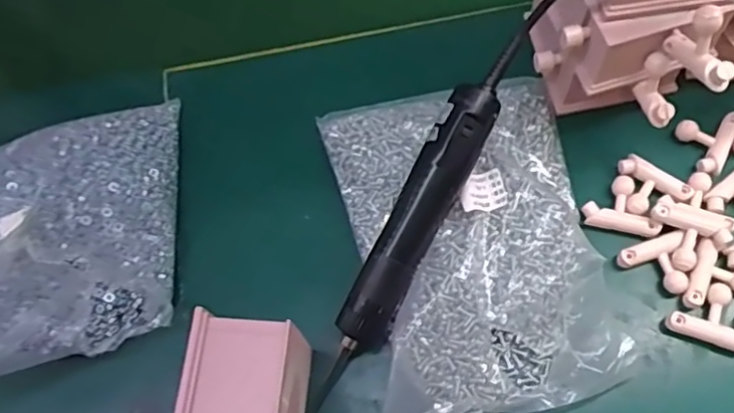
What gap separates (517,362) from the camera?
433mm

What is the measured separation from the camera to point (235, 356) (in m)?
0.359

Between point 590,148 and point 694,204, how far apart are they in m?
0.094

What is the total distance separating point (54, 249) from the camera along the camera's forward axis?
467 mm

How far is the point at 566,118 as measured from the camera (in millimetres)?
507

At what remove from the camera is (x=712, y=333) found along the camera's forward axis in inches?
16.43

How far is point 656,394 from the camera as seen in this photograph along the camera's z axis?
0.420 metres

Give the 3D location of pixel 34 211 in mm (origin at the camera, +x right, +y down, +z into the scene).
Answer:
(-230, 5, 457)

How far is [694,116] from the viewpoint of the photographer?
1.617 feet

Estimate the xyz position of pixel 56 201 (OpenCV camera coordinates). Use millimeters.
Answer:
(-223, -2, 474)

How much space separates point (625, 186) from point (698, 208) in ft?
0.195

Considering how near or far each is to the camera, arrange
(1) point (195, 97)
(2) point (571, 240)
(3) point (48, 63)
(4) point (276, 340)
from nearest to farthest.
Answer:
(4) point (276, 340)
(2) point (571, 240)
(1) point (195, 97)
(3) point (48, 63)

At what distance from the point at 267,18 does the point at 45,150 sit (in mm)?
641

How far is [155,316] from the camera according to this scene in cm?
45.7

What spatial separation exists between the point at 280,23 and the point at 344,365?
786 millimetres

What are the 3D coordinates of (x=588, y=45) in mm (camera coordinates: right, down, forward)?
(163, -117, 437)

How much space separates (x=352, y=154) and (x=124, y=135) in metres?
0.178

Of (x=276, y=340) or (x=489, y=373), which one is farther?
(x=489, y=373)

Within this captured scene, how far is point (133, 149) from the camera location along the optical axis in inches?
19.72

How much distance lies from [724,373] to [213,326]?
362 mm

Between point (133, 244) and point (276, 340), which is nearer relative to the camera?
point (276, 340)

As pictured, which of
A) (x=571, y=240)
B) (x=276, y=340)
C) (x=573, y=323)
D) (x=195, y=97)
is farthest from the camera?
(x=195, y=97)

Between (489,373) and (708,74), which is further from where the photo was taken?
(489,373)
